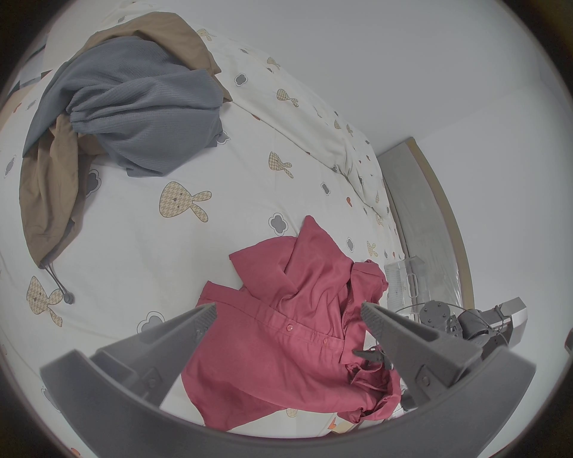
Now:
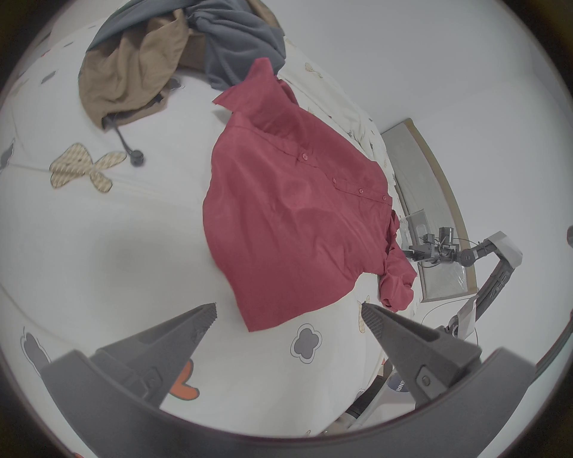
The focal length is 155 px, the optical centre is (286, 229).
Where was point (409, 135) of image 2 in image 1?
[410, 157]
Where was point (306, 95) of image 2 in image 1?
[277, 130]
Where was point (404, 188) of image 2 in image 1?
[403, 218]
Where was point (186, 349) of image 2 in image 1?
on the gripper
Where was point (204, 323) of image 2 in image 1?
on the gripper
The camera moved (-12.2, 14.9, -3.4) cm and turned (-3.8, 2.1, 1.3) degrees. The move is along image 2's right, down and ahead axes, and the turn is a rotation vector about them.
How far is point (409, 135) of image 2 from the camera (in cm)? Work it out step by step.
In image 1: (410, 157)
Lens distortion: too large to triangulate
Estimated depth: about 97.8 cm
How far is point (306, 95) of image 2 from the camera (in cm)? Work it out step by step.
In image 1: (277, 130)
Lens distortion: too large to triangulate
Estimated depth: about 44.8 cm
